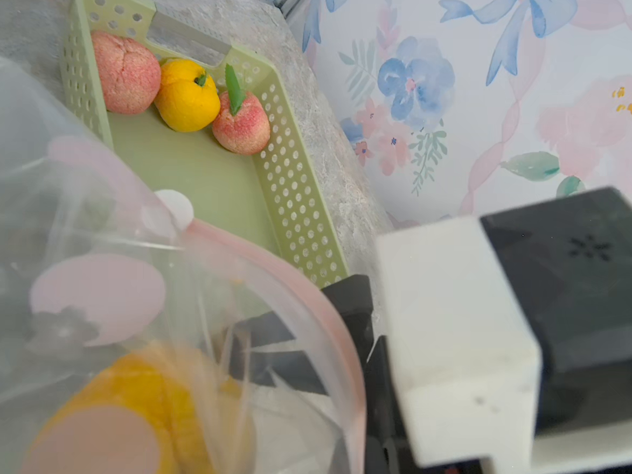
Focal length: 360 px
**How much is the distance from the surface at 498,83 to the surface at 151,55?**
approx. 510 mm

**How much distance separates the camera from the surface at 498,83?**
approx. 578 mm

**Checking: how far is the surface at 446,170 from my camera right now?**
approx. 655 mm

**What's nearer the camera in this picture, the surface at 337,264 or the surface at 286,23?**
the surface at 337,264

